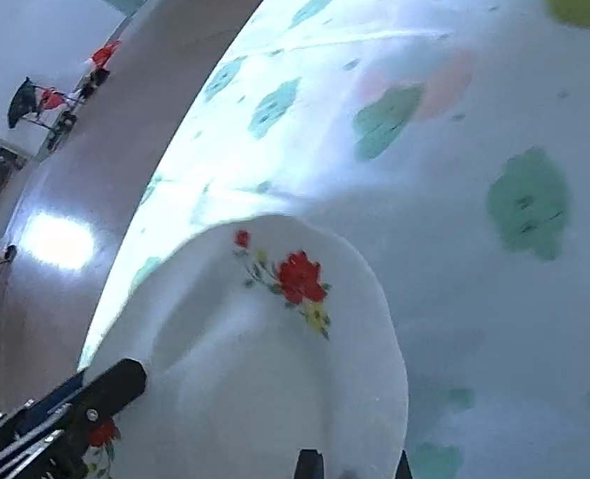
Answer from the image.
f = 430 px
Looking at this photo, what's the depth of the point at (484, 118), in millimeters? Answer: The point at (484, 118) sits about 240 millimetres away.
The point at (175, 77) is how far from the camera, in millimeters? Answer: I'd estimate 2856 millimetres.
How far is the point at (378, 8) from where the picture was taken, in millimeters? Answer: Roughly 359 millimetres from the viewpoint.
